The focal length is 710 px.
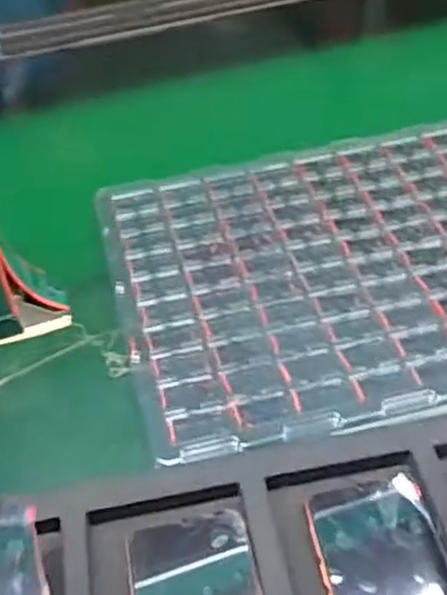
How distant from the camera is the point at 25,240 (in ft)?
5.42

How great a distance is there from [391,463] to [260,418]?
0.10m

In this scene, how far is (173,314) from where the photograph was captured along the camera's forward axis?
58.9cm

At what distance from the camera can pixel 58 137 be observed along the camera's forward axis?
1.60 metres

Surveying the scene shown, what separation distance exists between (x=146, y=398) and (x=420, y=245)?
0.28 m

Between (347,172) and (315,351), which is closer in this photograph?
(315,351)

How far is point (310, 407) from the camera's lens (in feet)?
1.75

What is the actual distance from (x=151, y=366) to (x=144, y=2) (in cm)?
62.6

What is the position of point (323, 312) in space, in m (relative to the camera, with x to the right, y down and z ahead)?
(0.082, 0.010, 0.589)

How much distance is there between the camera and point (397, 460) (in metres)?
0.50

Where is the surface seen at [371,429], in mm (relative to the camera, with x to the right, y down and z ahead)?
(104, 91, 517)

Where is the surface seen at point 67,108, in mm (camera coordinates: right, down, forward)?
(-360, -439, 1580)

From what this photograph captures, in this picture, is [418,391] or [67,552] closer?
[67,552]

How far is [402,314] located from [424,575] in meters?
0.21

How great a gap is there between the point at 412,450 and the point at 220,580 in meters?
0.15

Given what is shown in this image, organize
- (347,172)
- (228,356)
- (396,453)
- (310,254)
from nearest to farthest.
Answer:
(396,453) → (228,356) → (310,254) → (347,172)

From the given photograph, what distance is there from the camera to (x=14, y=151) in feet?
5.16

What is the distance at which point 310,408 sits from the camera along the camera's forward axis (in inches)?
20.98

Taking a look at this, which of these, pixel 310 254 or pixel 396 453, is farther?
pixel 310 254

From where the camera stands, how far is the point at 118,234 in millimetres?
647

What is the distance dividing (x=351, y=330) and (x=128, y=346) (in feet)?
0.59

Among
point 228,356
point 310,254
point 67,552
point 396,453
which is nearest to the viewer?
point 67,552

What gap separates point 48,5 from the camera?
1.34 metres
